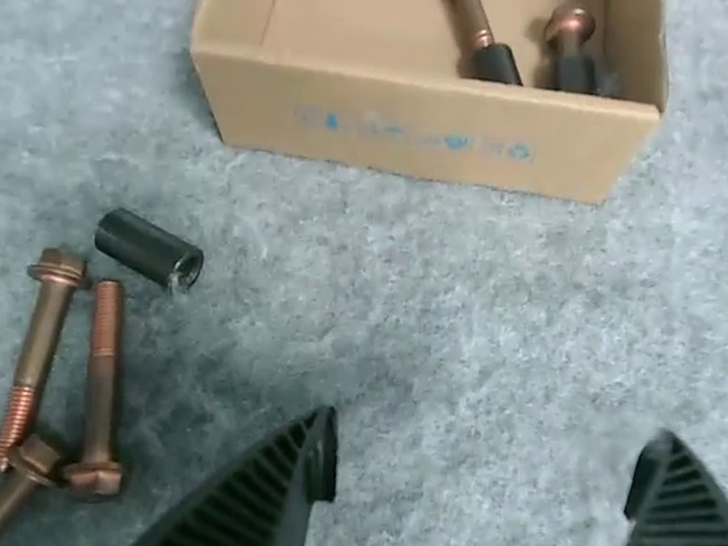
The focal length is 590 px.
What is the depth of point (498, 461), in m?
0.195
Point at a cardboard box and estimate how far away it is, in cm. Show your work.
Location: (431, 124)
Opposite edges: (209, 101), (666, 101)
Span in the image = 666 - 209 = 457 px
Real span ≈ 15.5 cm
Distance = focal length * real span / span in the image = 590 * 15.5 / 457 = 20.0 cm
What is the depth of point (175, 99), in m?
0.246
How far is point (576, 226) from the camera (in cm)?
22.7
